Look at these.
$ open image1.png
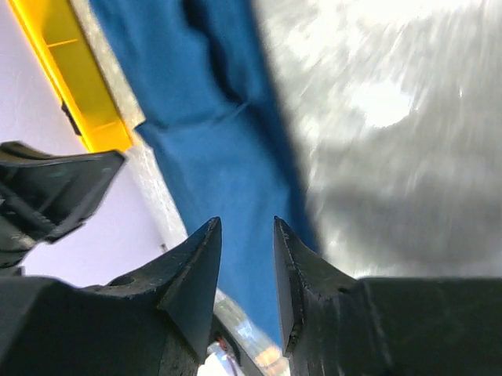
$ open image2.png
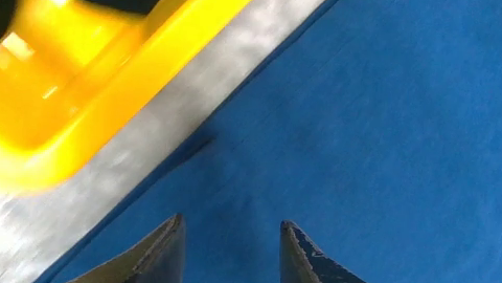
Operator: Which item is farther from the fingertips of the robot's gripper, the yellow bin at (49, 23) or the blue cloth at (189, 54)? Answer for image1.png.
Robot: the yellow bin
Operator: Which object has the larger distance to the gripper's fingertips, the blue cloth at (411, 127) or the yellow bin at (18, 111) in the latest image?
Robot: the blue cloth
